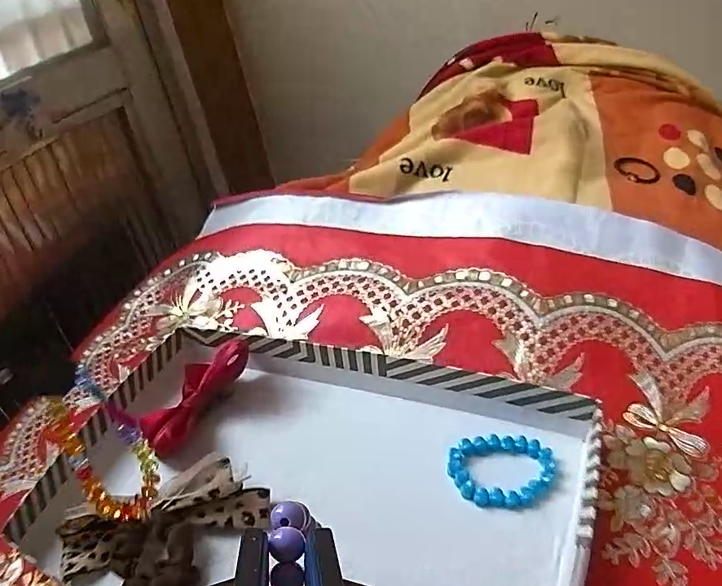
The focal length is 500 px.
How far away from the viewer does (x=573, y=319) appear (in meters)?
0.366

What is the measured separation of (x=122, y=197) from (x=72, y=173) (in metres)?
0.095

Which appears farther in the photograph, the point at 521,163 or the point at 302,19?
the point at 302,19

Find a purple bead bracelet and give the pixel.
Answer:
(286, 571)

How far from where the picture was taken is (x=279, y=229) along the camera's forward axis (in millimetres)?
504

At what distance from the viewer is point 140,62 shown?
2.128 ft

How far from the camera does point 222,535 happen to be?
10.43 inches

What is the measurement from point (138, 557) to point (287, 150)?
0.749 m

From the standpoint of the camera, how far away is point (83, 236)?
60.0cm

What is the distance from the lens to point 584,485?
25.4 cm

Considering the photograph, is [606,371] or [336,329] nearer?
[606,371]

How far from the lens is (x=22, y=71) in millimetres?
478

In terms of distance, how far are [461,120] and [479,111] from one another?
0.032 m

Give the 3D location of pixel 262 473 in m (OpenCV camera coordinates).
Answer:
(-0.062, 0.116, 0.304)

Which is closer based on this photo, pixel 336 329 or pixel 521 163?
pixel 336 329

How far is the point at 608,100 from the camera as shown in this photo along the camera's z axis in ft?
1.772

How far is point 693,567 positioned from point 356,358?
0.262 meters

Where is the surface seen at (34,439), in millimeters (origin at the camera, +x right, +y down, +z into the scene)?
(-284, 117, 359)
